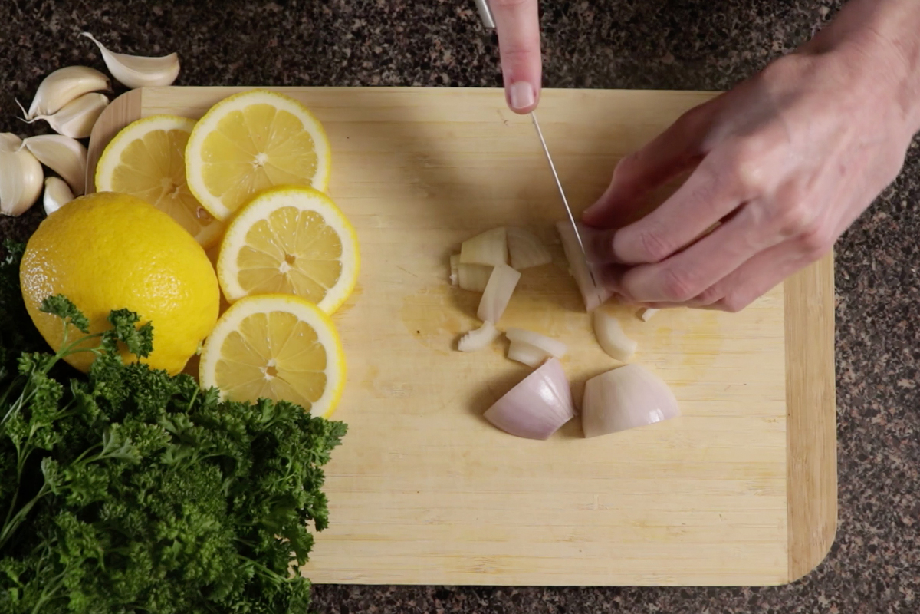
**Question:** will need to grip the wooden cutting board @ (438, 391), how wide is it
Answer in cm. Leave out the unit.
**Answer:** 25.5

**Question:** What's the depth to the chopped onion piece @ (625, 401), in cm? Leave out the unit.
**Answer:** 47.2

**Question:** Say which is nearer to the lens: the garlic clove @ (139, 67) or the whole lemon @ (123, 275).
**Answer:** whole lemon

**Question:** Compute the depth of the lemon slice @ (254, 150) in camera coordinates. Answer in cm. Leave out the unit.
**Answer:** 47.9

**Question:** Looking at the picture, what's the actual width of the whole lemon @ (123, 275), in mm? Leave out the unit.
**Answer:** 68

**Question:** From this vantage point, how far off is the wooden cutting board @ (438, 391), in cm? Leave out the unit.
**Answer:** 48.3

